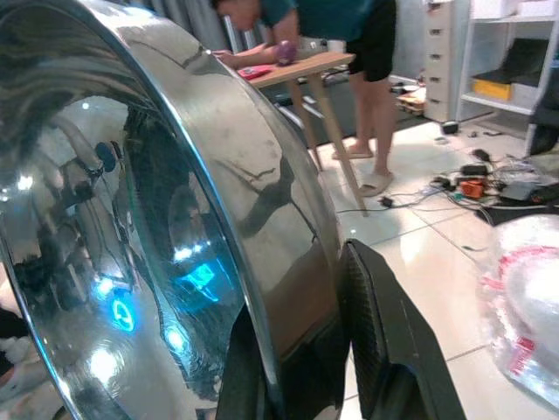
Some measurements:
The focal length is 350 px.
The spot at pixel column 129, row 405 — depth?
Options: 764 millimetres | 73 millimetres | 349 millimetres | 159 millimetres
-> 159 millimetres
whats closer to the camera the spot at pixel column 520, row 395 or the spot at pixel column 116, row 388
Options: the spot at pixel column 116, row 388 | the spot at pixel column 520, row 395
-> the spot at pixel column 116, row 388
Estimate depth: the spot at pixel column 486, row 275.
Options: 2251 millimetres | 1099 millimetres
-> 1099 millimetres
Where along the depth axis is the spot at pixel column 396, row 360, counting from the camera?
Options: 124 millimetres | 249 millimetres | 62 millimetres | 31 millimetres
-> 62 millimetres
